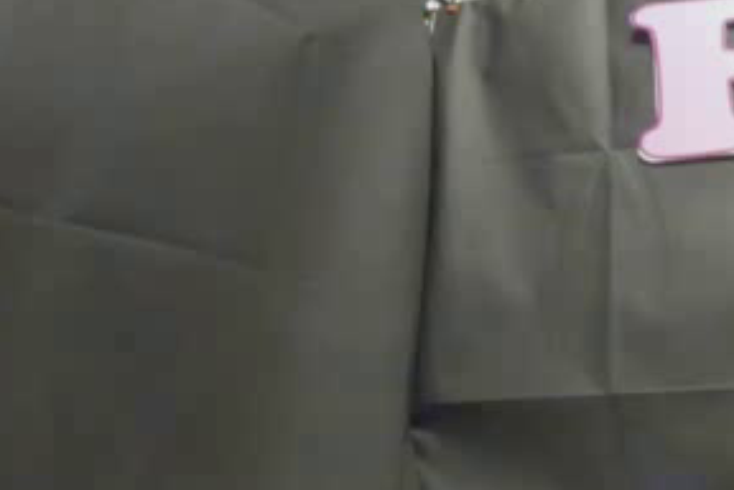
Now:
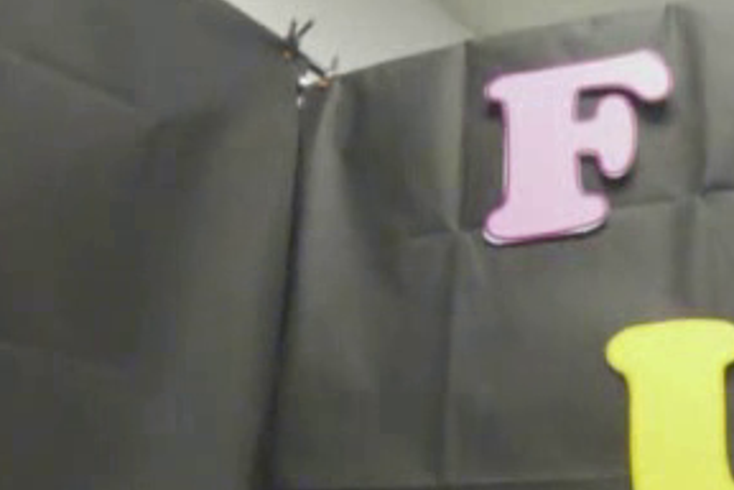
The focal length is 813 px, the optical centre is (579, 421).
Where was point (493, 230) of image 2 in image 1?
[647, 150]
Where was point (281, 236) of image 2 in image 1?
[418, 153]
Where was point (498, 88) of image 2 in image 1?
[644, 16]
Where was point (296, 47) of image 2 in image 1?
out of view
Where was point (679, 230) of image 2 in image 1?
out of view
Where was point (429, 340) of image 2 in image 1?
[586, 255]
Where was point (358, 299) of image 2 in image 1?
[506, 215]
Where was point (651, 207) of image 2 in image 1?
out of view
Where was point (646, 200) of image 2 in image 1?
out of view
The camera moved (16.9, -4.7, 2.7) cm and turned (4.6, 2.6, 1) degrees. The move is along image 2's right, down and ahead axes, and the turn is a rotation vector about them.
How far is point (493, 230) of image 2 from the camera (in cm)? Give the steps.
In image 1: (647, 150)
Lens distortion: too large to triangulate
Depth ≈ 116.7 cm
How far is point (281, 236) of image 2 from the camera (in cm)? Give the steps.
In image 1: (418, 153)
Lens distortion: too large to triangulate
Depth ≈ 128.9 cm
